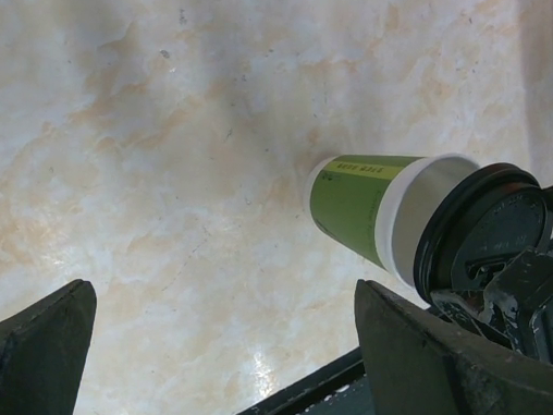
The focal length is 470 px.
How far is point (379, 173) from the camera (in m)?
0.30
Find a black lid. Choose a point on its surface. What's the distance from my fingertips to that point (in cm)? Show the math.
Where the fingertips would meet: pixel (223, 293), depth ≈ 14.9 cm
Black lid: pixel (489, 221), depth ≈ 24.3 cm
Ahead = object depth - fingertip depth = 24.3 - 14.9 = 9.4 cm
Right of the fingertips ≈ 13.8 cm
Down from the fingertips ≈ -2.5 cm
Total distance = √(ahead² + right² + down²) = √(9.4² + 13.8² + (-2.5)²) = 16.9 cm
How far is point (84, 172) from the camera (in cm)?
29.7
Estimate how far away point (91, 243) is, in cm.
31.1
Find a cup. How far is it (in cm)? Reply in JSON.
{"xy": [373, 194], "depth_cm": 29.3}
